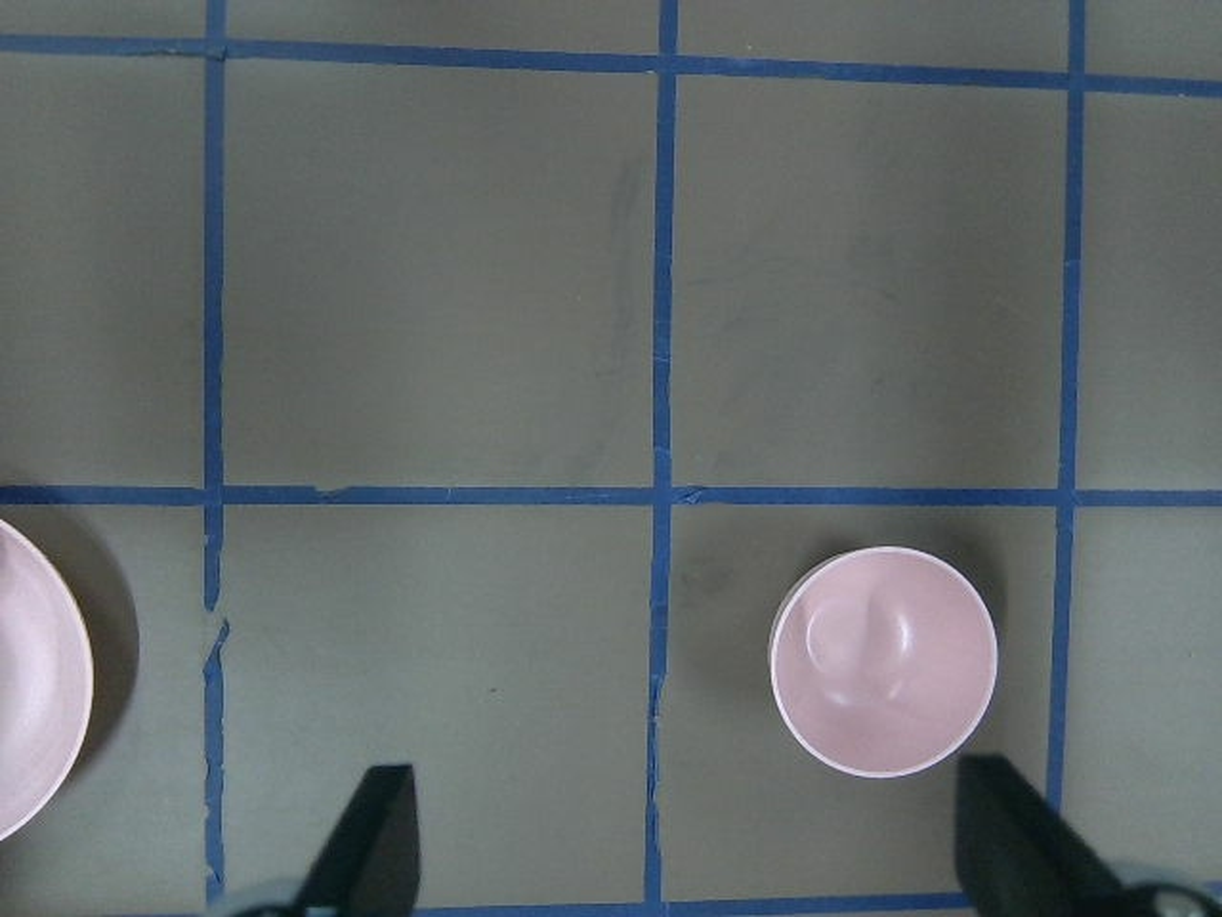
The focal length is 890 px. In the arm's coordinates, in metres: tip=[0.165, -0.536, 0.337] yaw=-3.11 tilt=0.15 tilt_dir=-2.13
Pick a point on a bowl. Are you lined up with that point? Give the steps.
Bowl: pixel (884, 640)
Going straight down, the gripper lands at: (593, 577)
Offset right in the picture ≈ 0.165 m
Offset up in the picture ≈ -0.040 m
Picture right, in the arm's axes = (cos(yaw), sin(yaw)) = (cos(-3.11), sin(-3.11)) = (-1.000, -0.032)
Picture up, in the arm's axes = (-sin(yaw), cos(yaw)) = (0.032, -1.000)
Move = offset right · picture right + offset up · picture up = 0.165 · (-1.000, -0.032) + (-0.040) · (0.032, -1.000) = (-0.166, 0.035) m
Target = tip + move = (0.165, -0.536) + (-0.166, 0.035) = (-0.001, -0.501) m
Distance to move = √((-0.166)² + 0.035²) = 0.170 m
Lined up (within 0.02 m)? 0.170 ≥ 0.02, so no
